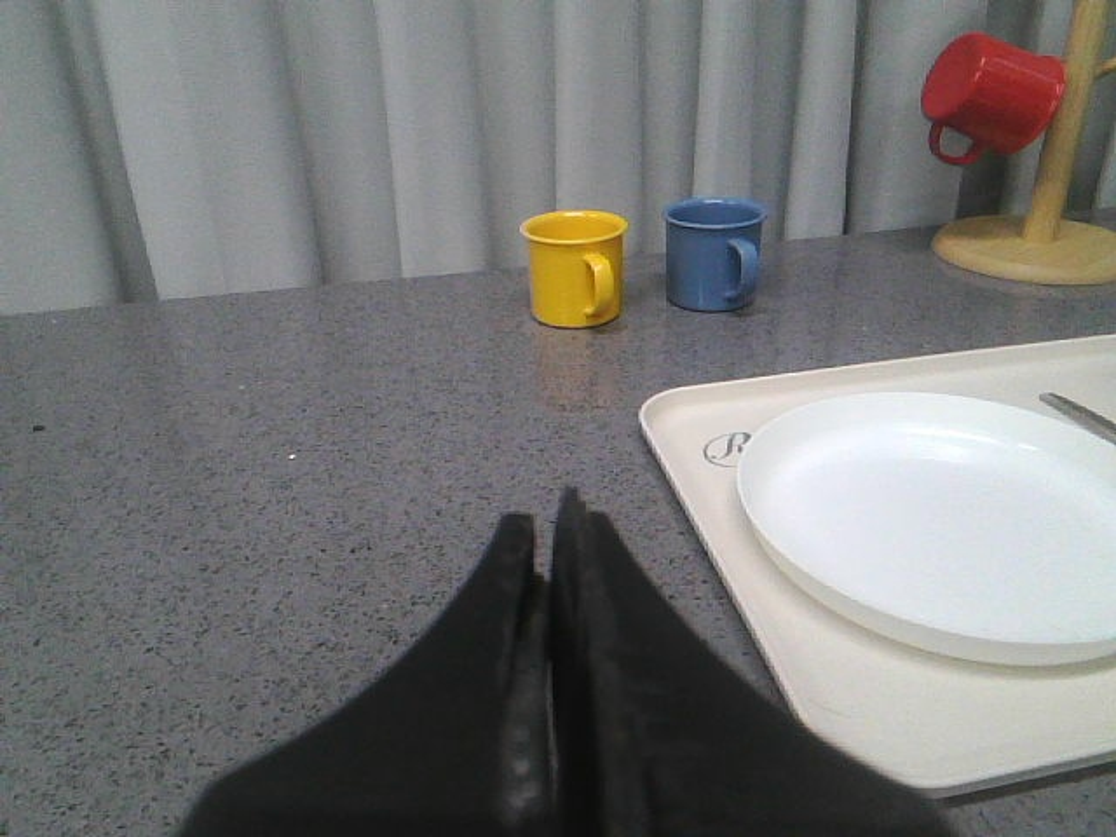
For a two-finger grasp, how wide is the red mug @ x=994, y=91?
Approximately 94 mm.
